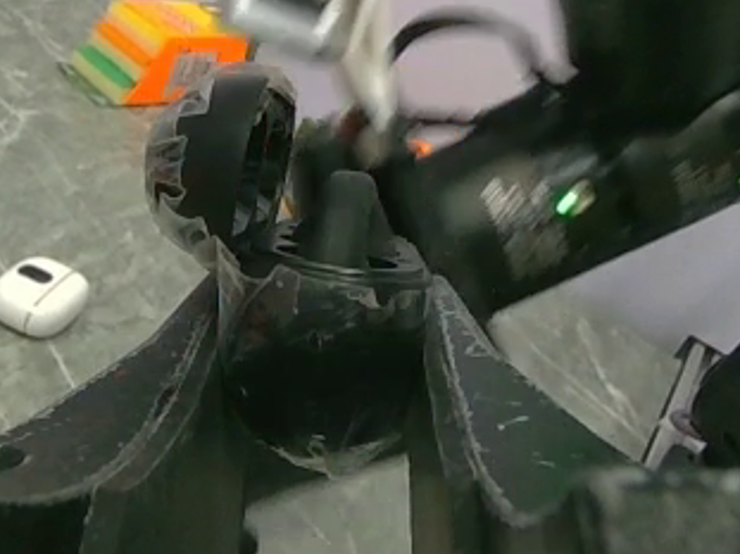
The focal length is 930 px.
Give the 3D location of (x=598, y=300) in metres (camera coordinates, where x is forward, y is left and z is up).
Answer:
(0.857, -0.209, -0.020)

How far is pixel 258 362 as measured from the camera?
11.2 cm

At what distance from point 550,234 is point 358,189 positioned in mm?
156

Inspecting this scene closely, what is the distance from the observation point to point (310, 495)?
0.497 m

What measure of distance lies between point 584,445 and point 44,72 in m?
0.764

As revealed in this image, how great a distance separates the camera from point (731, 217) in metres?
0.778

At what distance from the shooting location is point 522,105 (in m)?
0.289

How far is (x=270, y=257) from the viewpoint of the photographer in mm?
111

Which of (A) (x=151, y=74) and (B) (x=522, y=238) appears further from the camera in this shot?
(A) (x=151, y=74)

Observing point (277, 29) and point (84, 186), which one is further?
point (84, 186)

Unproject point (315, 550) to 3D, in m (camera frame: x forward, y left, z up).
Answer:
(0.468, 0.027, -0.132)

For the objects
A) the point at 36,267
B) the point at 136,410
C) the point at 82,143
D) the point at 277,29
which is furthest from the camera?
the point at 82,143

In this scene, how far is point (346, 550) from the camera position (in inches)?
18.72

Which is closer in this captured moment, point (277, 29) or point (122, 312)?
point (277, 29)

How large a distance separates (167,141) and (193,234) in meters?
0.011

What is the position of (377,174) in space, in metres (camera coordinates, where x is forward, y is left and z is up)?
(0.263, -0.002, 0.029)

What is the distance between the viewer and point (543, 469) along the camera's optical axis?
78mm

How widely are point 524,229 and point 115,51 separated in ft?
1.943

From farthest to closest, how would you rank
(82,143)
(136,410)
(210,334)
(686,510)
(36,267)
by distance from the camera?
(82,143), (36,267), (210,334), (136,410), (686,510)

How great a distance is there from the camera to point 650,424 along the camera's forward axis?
686mm

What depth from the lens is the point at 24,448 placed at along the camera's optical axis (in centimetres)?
8.4

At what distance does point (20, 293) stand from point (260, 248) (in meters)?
0.426

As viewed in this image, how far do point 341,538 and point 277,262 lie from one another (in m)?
0.392
